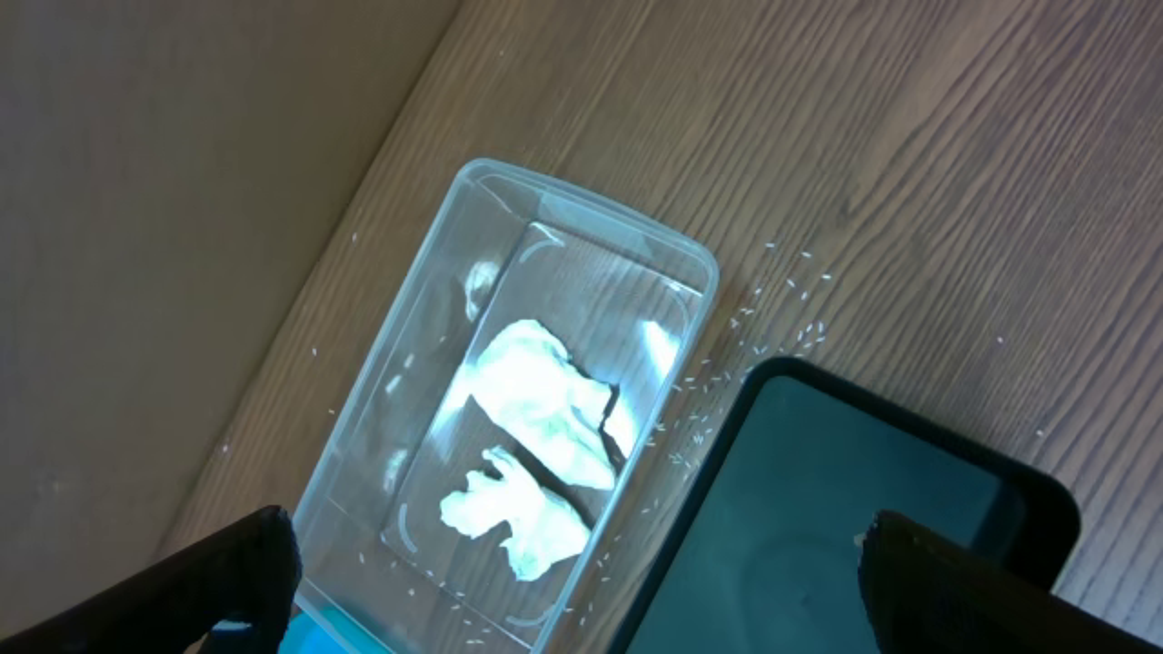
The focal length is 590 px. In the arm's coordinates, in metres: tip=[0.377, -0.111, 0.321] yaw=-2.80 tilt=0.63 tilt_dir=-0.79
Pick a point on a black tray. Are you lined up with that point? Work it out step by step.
Black tray: pixel (769, 578)
Spot straight below the gripper: (716, 436)
Error right in the picture ≈ 0.032 m
Error up in the picture ≈ -0.090 m
Picture right, in the arm's axes = (cos(yaw), sin(yaw)) = (cos(-2.80), sin(-2.80)) = (-0.942, -0.335)
Picture up, in the arm's axes = (-sin(yaw), cos(yaw)) = (0.335, -0.942)
Move = error right × picture right + error up × picture up = 0.032 × (-0.942, -0.335) + (-0.090) × (0.335, -0.942) = (-0.060, 0.074) m
New position = tip + move = (0.377, -0.111) + (-0.060, 0.074) = (0.317, -0.037) m
Length of the move = √((-0.060)² + 0.074²) = 0.095 m
Lined up (within 0.02 m)? 0.095 ≥ 0.02, so no
